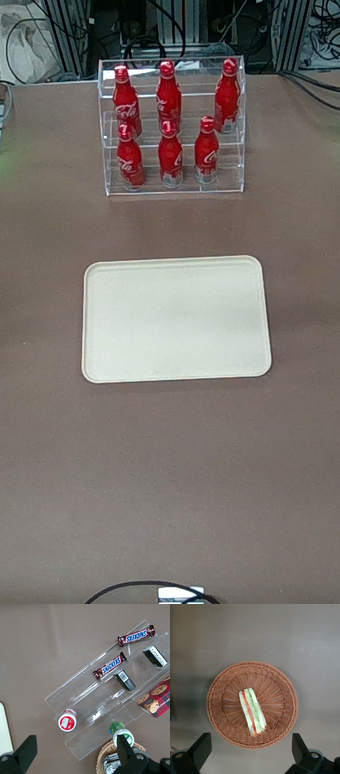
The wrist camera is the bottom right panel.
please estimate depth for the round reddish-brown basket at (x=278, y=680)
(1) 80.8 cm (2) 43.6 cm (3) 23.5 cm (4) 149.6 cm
2
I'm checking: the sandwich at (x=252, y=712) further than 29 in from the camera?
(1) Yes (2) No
2
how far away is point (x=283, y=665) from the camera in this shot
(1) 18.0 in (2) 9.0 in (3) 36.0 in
1
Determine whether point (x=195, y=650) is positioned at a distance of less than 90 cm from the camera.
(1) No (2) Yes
2
